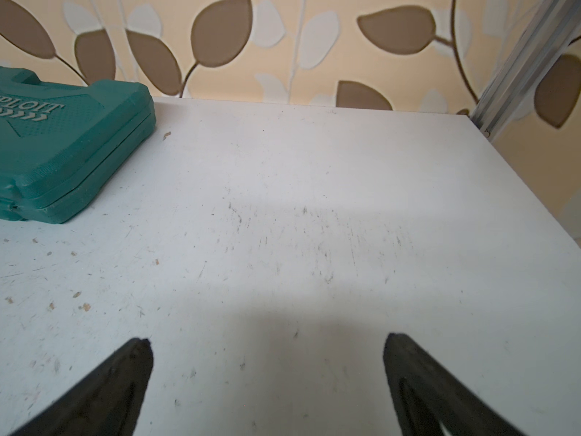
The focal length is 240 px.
Operator: Distance between end-effector fingertips and the green EXPLOIT case at x=23, y=144, in m?
Robot: 0.280 m.
